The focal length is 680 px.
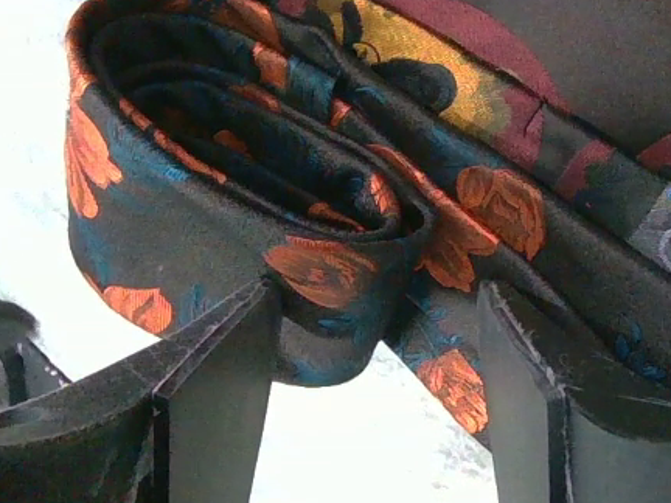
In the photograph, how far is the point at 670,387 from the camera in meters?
0.12

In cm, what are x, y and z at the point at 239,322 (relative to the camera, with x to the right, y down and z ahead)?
(-1.6, 1.2, 11.8)

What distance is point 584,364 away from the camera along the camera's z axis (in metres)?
0.09

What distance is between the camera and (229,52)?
0.16 metres

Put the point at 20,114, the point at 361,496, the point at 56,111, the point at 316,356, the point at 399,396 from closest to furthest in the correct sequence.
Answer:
the point at 316,356 → the point at 399,396 → the point at 361,496 → the point at 56,111 → the point at 20,114

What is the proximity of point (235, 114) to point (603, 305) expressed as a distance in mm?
93

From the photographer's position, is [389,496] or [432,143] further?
[389,496]

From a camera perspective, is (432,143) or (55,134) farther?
(55,134)

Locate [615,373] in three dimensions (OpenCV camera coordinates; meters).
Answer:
(0.038, 0.016, 0.088)

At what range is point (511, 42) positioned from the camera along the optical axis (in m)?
0.13

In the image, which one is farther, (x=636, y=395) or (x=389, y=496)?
(x=389, y=496)

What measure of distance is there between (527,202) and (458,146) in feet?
0.06

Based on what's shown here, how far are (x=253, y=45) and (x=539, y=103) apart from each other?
0.07 m

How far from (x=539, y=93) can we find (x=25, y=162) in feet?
0.78

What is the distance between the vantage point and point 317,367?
0.509 feet

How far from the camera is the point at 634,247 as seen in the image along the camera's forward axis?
0.12 m

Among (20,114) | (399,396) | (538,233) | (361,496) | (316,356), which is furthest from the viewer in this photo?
(20,114)

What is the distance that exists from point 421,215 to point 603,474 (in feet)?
0.30

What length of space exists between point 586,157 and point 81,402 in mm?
93

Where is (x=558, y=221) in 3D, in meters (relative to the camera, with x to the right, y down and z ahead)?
(0.043, -0.006, 0.127)

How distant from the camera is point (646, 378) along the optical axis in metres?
0.12

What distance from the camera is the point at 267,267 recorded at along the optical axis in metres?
0.14

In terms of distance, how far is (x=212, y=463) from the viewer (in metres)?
0.10
